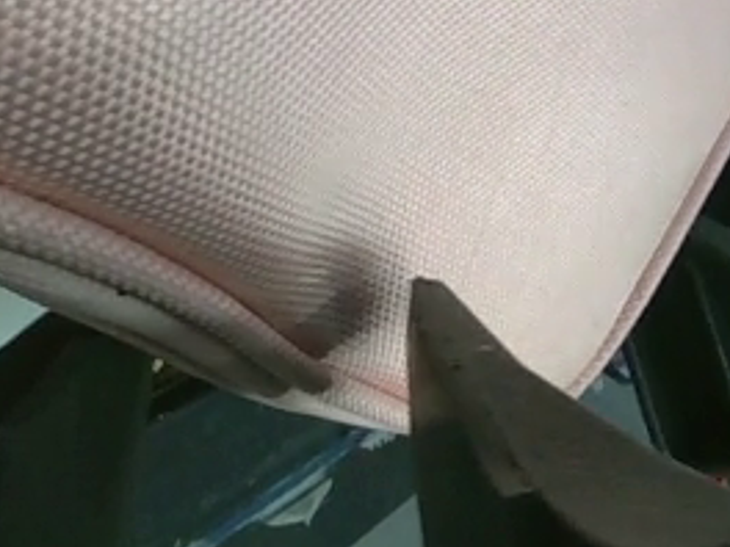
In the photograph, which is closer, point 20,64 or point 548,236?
point 20,64

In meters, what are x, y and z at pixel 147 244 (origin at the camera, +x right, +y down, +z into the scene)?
(-0.022, -0.003, 0.111)

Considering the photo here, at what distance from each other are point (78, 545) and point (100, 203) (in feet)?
0.106

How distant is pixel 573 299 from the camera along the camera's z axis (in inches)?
7.92

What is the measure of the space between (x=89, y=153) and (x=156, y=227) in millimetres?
13

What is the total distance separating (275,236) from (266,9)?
28 millimetres

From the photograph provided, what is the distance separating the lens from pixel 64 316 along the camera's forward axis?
119 millimetres

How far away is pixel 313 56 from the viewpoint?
117 mm

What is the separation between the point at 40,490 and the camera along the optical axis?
89mm

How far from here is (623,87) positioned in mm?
179

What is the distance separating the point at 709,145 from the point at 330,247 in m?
0.117

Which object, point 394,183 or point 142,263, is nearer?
point 142,263

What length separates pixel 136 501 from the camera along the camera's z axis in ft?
0.998

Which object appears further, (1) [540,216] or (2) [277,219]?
(1) [540,216]

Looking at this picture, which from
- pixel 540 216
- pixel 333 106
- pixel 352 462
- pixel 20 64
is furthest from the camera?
pixel 352 462

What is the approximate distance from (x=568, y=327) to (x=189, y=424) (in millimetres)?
142

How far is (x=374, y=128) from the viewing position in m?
0.132

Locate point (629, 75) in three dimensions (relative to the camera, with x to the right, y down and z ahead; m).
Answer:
(0.044, -0.033, 0.179)

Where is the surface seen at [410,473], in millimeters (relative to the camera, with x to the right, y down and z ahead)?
(18, 82, 457)

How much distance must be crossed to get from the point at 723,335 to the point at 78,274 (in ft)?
0.636

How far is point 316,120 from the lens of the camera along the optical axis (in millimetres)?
122

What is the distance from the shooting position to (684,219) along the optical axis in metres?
0.228

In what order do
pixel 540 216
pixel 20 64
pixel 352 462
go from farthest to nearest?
pixel 352 462 → pixel 540 216 → pixel 20 64
